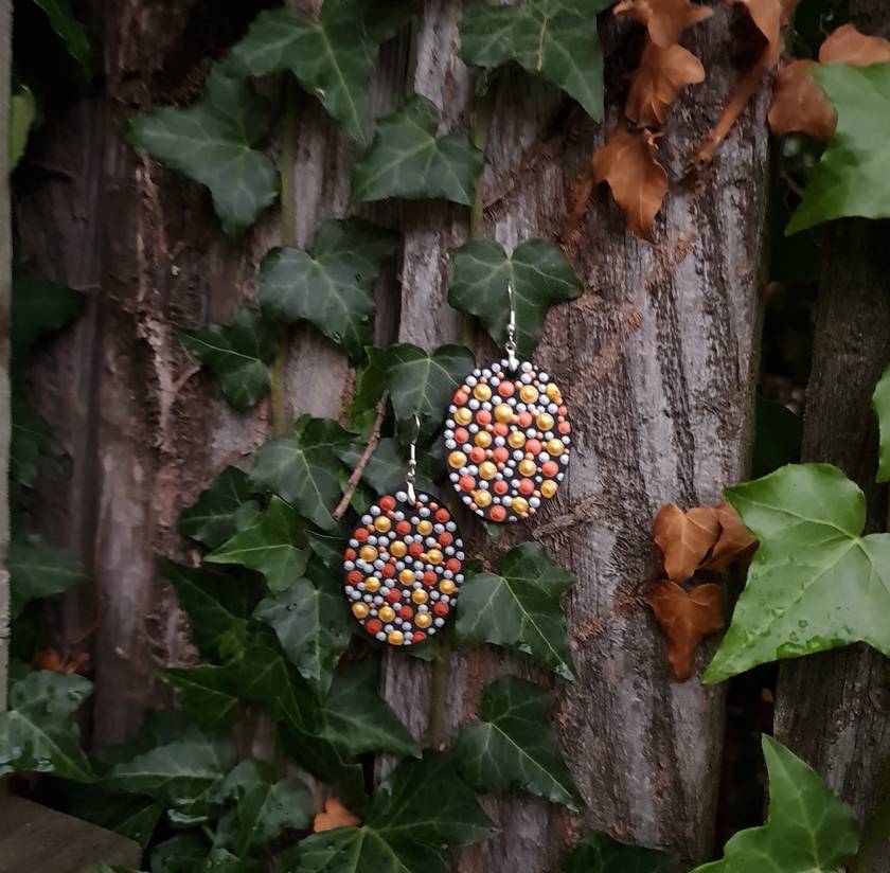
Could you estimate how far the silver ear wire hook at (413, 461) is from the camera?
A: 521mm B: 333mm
B
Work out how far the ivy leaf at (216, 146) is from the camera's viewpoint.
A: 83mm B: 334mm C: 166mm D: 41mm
B
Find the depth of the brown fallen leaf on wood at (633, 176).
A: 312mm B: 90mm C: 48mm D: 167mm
A
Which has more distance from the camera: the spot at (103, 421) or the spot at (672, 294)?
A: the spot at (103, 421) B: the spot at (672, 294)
A
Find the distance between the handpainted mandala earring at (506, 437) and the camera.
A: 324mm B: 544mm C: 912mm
A
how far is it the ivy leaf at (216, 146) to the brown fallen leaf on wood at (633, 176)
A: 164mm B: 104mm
B
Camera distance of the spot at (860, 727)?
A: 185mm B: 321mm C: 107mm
B
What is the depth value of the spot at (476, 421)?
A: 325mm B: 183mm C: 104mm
A
